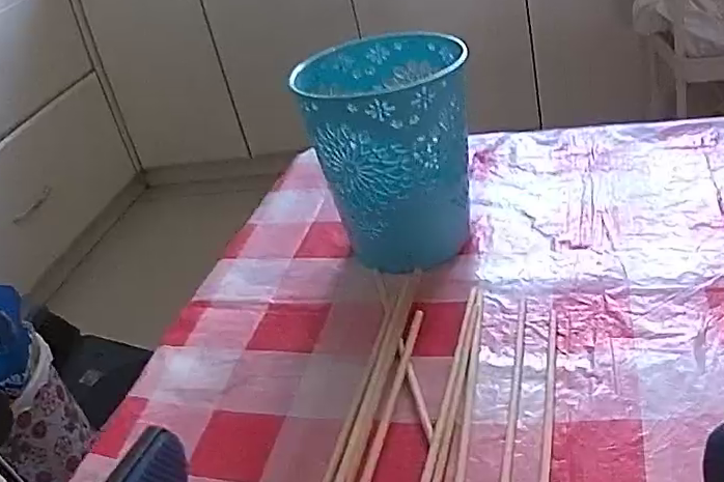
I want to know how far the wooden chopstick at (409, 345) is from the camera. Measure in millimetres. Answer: It's roughly 428 millimetres from the lens.
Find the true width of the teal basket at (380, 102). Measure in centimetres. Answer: Just about 11.0 centimetres.
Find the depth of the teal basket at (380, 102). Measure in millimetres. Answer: 409 millimetres or so.
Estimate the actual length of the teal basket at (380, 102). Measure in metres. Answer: around 0.195 metres
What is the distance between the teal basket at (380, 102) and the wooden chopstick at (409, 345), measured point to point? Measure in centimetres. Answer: Roughly 16.3 centimetres in a straight line.
